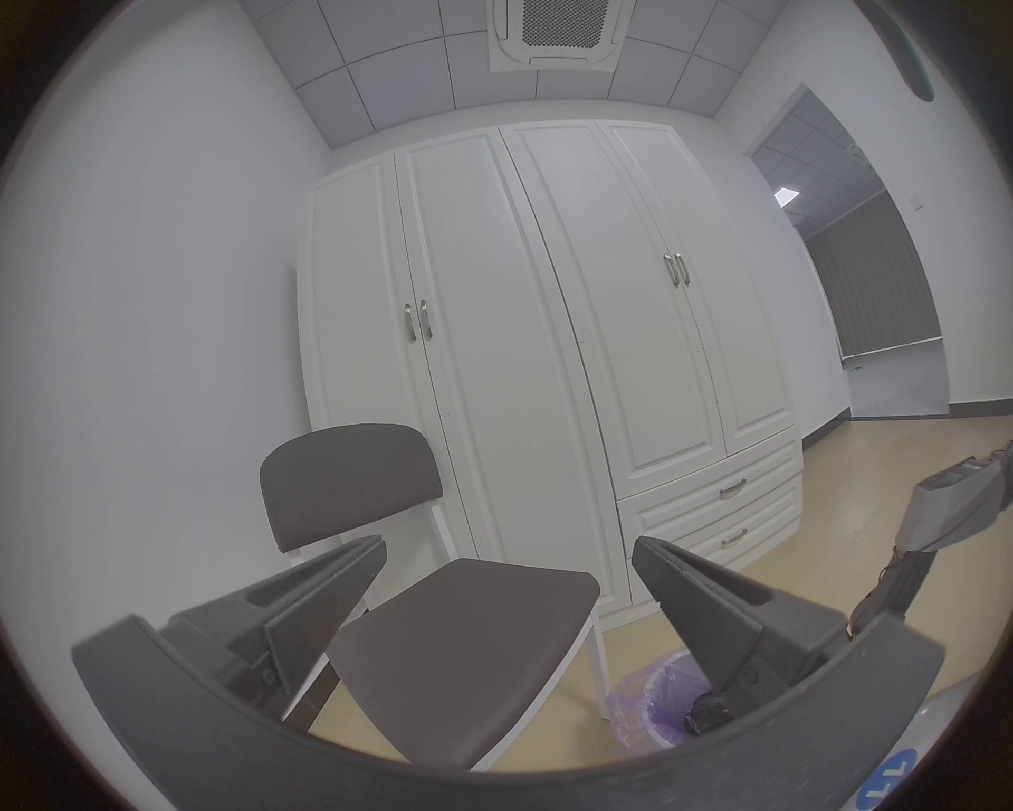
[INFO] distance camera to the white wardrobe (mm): 715
